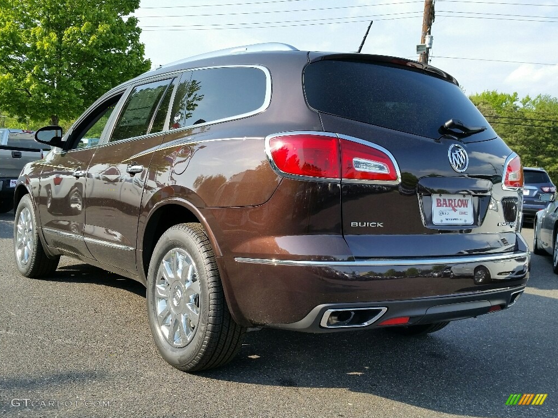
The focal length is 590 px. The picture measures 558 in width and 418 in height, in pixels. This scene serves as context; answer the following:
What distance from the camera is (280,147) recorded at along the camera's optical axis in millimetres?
2947

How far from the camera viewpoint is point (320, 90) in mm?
3110

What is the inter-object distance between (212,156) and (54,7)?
29.1m

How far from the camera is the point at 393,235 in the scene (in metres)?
2.96

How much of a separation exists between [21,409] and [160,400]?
664 mm

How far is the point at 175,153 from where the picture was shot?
3.64 metres

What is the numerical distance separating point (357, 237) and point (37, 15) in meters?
30.0

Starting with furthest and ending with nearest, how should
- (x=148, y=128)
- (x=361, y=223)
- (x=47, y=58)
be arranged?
(x=47, y=58)
(x=148, y=128)
(x=361, y=223)

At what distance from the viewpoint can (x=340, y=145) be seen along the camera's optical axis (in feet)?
9.49

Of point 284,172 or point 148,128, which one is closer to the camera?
point 284,172

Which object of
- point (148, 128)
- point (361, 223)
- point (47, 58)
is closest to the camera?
point (361, 223)

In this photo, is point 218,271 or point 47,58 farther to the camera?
point 47,58

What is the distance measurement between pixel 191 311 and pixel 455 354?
1.90 m

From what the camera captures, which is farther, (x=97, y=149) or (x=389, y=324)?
(x=97, y=149)

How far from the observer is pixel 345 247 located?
2.84 m

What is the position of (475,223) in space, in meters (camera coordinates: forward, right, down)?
(3.25, 1.08, 0.08)

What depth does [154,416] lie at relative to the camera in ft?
9.33

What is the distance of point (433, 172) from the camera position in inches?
122

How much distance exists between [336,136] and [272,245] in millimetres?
624

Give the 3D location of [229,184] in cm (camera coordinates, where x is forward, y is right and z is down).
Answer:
(314, -26, -13)

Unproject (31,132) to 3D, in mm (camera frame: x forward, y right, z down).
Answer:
(13680, -5732, -1777)

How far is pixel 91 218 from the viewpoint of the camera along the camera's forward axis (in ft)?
15.0

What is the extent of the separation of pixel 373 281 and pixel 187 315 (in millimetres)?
1168
